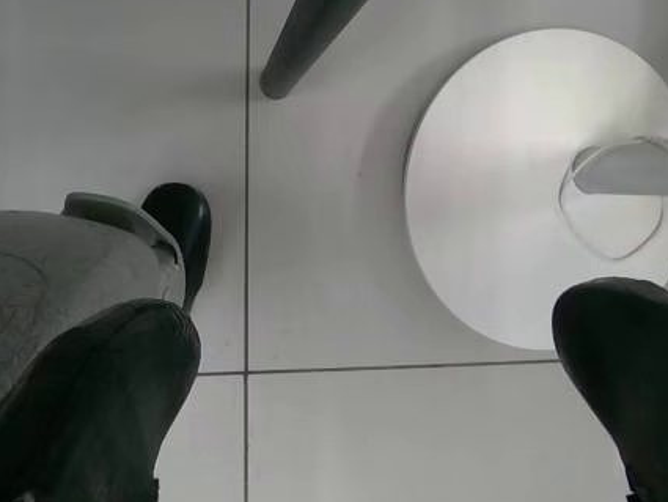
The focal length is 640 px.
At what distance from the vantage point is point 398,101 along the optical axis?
601 mm

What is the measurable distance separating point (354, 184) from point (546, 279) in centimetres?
20.0

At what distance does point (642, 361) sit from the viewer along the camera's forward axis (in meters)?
0.083

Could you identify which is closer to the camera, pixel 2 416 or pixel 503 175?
pixel 2 416

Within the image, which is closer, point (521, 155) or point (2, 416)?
point (2, 416)

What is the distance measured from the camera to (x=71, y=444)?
0.205 feet

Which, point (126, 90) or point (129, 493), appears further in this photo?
point (126, 90)

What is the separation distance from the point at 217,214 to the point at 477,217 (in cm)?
23.7

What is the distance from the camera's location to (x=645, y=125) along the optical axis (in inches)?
23.79

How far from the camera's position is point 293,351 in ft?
2.014

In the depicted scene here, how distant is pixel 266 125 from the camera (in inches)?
23.04

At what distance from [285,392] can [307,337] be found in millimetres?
60

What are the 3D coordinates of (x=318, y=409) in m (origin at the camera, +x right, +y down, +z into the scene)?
(-0.016, 0.156, 0.631)

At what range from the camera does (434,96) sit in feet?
1.977

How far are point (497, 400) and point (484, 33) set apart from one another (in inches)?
14.19

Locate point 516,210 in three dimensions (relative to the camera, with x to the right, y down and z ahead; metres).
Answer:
(0.167, -0.038, 0.592)

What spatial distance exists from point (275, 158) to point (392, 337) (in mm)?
206

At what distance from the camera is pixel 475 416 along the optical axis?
2.142 feet

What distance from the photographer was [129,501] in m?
0.077

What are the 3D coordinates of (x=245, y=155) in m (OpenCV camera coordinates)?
(-0.081, -0.088, 0.585)

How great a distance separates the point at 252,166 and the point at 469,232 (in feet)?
0.681
